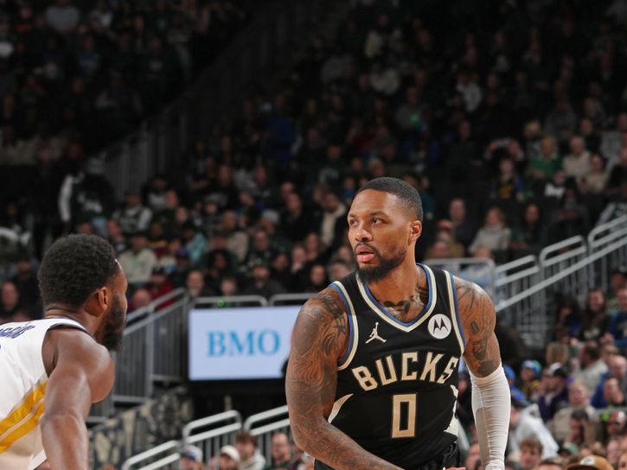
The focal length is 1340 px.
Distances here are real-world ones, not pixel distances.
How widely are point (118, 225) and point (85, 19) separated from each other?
19.1 feet

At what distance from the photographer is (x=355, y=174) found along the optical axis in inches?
718

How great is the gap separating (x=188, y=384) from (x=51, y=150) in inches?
243

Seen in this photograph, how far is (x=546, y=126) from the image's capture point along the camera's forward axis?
1841 cm

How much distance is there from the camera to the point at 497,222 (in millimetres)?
16148

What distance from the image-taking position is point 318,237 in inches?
676

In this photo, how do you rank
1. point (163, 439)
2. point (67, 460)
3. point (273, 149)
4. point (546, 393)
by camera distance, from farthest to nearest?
point (273, 149) > point (163, 439) > point (546, 393) > point (67, 460)

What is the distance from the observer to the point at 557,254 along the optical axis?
1599cm

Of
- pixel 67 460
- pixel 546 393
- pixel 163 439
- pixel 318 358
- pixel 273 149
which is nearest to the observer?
pixel 67 460

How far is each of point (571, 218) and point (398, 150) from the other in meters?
4.11

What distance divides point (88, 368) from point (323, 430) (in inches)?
47.3

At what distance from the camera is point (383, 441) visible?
17.5 ft

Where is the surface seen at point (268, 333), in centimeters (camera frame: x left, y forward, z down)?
(53, 1584, 116)

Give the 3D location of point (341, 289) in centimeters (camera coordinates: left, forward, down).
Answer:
(-11, 541, 22)

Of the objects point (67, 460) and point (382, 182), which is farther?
point (382, 182)

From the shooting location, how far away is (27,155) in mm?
21514

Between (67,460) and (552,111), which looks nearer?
(67,460)

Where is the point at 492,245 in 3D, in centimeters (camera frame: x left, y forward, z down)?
(-215, 1610, 13)

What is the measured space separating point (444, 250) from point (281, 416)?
2750mm

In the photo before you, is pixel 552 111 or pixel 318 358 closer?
pixel 318 358

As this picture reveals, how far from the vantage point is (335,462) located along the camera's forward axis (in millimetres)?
5189

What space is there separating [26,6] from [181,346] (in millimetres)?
8843

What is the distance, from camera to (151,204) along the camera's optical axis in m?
20.0
